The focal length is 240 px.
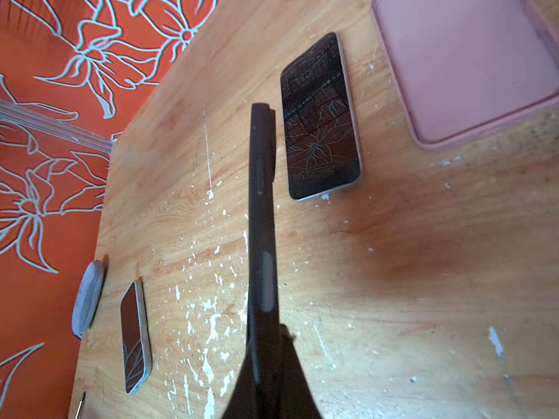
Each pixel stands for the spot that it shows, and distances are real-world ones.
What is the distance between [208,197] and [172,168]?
150 millimetres

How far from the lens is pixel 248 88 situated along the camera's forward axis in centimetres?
31.2

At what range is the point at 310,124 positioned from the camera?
0.222 m

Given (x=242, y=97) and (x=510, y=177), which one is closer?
(x=510, y=177)

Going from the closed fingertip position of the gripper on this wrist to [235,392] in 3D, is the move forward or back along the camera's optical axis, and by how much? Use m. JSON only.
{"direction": "back", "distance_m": 0.032}

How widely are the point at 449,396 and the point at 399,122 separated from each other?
0.162m

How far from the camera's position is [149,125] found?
55.8 centimetres

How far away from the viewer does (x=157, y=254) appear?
400mm

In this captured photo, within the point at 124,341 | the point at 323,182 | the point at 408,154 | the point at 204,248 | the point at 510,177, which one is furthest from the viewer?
the point at 124,341

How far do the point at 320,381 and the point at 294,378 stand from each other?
0.139 meters

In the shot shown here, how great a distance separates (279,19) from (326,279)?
304 mm

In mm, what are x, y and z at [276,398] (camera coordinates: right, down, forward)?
(-1, 47, 64)

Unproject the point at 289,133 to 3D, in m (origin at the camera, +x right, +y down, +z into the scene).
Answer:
(0.010, -0.073, 0.238)

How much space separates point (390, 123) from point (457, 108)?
4.1 centimetres

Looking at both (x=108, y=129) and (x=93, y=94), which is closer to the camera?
(x=93, y=94)

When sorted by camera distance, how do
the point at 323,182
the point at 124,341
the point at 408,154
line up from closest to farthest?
the point at 408,154
the point at 323,182
the point at 124,341

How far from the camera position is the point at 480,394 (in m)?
0.126

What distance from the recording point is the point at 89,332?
55.8 centimetres

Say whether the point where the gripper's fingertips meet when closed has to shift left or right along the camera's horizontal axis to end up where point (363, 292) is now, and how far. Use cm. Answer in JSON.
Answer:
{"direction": "right", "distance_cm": 6.4}

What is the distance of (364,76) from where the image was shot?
203mm

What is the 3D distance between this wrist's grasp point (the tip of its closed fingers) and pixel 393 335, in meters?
0.101

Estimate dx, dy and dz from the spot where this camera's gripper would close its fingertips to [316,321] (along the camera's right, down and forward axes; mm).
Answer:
(34, 35, 95)

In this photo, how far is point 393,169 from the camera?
17.3cm

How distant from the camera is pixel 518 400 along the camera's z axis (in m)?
0.118

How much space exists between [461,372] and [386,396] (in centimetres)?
4.5

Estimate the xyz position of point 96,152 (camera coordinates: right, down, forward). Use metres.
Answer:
(-0.624, -0.184, 0.773)

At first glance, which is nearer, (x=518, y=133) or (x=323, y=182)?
(x=518, y=133)
